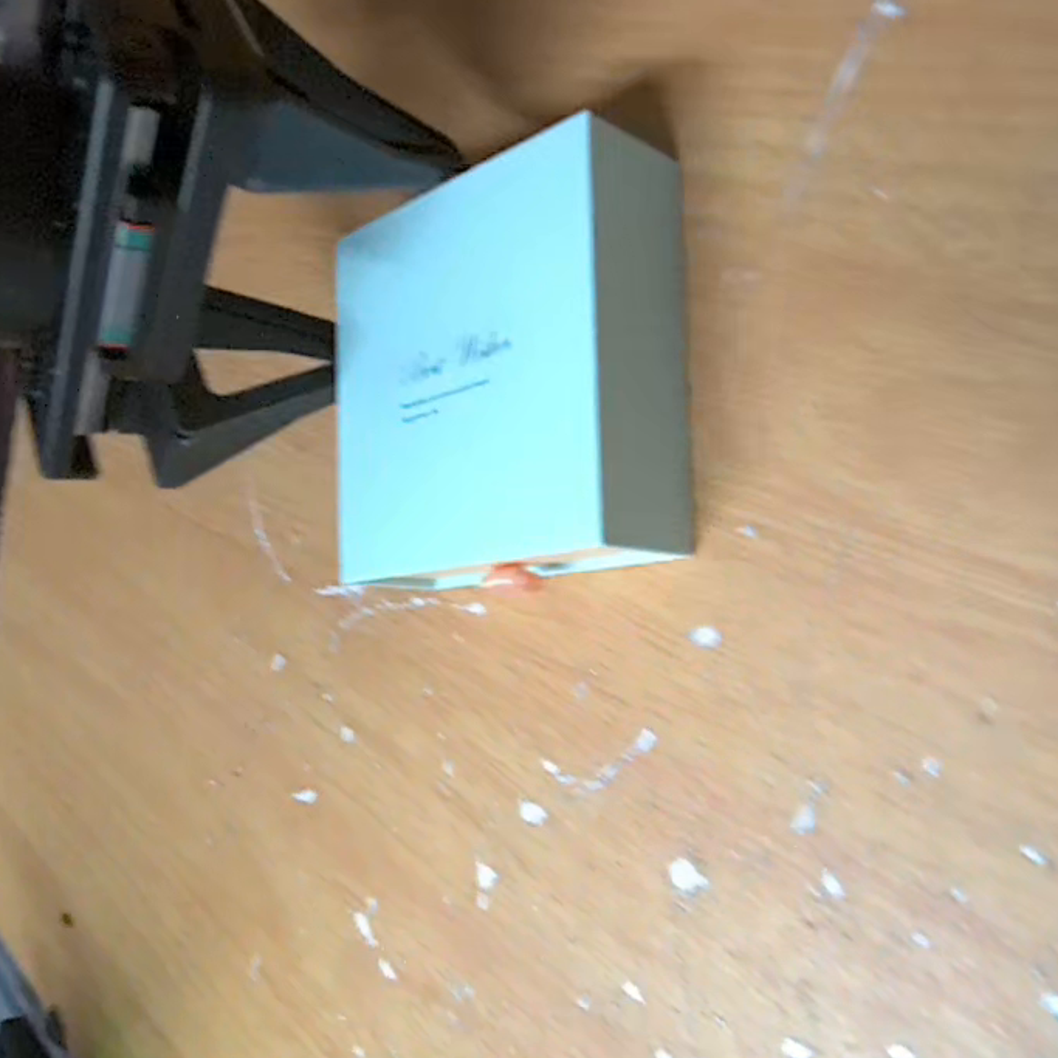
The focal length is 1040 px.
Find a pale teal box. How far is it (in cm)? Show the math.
Location: (511, 394)
Edge pixels: (501, 154), (517, 565)
Size in pixels = √((517 - 501)² + (565 - 154)²) = 411 px
Physical size ≈ 9.0 cm
Depth = focal length · physical size / size in pixels = 1040 · 9.0 / 411 = 22.8 cm
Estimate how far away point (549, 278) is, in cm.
23.1
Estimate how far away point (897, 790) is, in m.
0.207
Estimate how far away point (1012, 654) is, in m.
0.193
